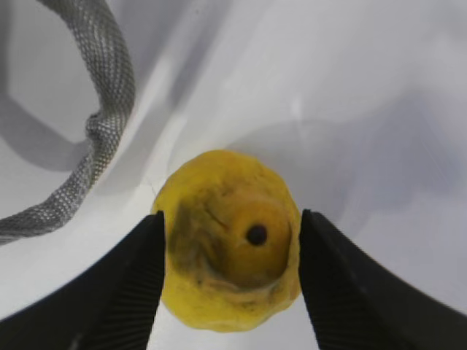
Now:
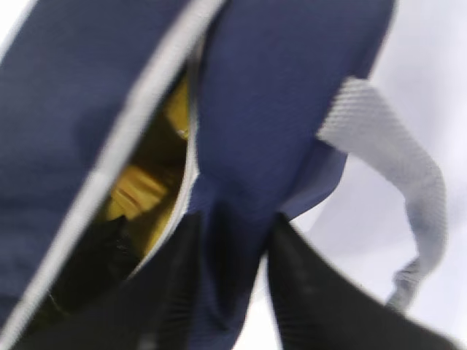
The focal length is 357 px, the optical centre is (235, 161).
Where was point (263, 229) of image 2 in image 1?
moved
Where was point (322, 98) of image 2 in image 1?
out of view
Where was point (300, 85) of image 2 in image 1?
out of view
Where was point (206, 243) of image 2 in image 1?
moved
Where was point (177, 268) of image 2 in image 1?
on the gripper
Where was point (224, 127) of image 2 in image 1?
out of view
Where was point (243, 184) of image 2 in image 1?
out of view
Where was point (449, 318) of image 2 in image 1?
out of view
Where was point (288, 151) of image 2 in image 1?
out of view
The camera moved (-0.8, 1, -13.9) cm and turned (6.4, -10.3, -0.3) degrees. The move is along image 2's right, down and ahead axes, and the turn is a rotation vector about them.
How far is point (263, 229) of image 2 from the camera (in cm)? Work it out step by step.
In image 1: it moved, so can't triangulate
Estimated depth ≈ 11.2 cm
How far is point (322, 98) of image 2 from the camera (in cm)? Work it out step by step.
In image 1: out of view, so can't triangulate
Estimated depth ≈ 11.0 cm
